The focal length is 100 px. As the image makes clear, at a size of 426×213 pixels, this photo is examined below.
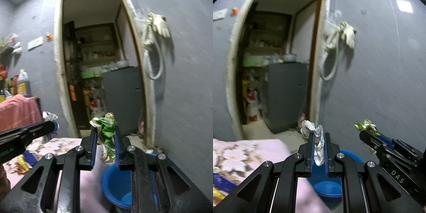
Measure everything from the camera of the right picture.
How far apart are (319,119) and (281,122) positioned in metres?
0.497

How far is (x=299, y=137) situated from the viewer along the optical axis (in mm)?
1199

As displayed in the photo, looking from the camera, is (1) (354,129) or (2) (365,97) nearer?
(2) (365,97)

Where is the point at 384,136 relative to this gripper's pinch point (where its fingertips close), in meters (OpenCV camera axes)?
(0.118, 0.012, 0.015)

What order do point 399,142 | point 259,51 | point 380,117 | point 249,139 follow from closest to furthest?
1. point 399,142
2. point 380,117
3. point 249,139
4. point 259,51

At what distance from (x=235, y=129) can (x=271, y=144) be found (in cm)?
48.0

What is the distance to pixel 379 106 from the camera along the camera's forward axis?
59.6cm

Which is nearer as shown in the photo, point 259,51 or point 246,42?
point 246,42

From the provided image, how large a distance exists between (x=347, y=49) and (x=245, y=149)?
919mm

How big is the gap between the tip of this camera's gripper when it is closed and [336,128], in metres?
0.846

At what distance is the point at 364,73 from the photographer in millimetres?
653

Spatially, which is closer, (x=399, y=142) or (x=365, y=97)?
(x=399, y=142)

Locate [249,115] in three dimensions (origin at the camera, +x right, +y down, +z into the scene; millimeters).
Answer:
(-1111, 128, 1308)

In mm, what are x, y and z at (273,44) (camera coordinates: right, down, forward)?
(-876, -1218, 1520)

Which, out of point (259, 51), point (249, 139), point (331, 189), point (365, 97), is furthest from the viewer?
point (259, 51)

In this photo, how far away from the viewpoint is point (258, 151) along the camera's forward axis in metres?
0.262

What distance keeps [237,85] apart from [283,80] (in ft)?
2.429

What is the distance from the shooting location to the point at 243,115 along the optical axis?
4.000 ft

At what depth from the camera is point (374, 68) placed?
584 mm

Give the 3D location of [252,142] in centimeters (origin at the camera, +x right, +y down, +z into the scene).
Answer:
(-25.0, 13.4, 29.8)

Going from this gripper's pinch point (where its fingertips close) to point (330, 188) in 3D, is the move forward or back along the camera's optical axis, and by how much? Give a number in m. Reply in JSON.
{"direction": "forward", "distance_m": 0.332}

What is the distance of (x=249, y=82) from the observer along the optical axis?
1276 mm

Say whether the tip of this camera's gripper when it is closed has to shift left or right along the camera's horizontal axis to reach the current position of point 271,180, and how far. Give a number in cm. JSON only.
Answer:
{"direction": "left", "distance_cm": 3.3}

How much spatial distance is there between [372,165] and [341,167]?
1.00 inches

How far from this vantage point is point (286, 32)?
155.9 cm

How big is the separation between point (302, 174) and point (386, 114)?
2.219 feet

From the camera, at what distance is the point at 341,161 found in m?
0.071
